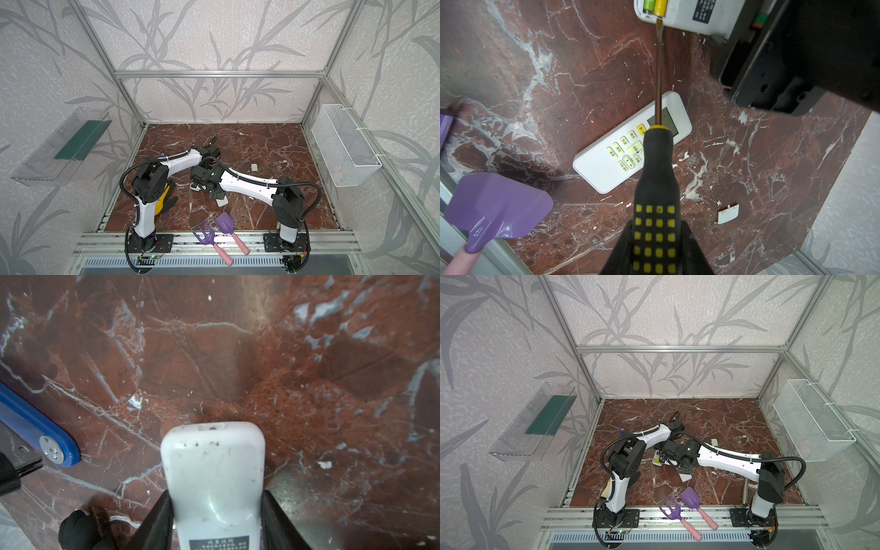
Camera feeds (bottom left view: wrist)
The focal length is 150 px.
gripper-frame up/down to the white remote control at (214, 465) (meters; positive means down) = -0.032
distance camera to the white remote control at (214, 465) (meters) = 0.076
